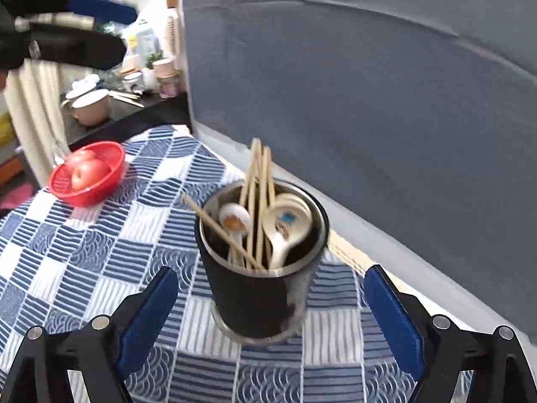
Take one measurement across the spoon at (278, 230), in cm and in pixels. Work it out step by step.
Physical span ≈ 3.9 cm
Opposite edges: (262, 218), (296, 245)
Apparent span = √((296 − 262)² + (245 − 218)²) = 43 px
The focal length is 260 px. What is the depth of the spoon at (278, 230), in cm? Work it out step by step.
Depth = focal length × physical span ÷ apparent span = 260 × 3.9 ÷ 43 = 23.6 cm
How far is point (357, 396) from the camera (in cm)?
21.7
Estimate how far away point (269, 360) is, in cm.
25.4
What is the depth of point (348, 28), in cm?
25.7
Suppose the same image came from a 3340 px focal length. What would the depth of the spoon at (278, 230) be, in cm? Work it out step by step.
Depth = focal length × physical span ÷ apparent span = 3340 × 3.9 ÷ 43 = 302.9 cm
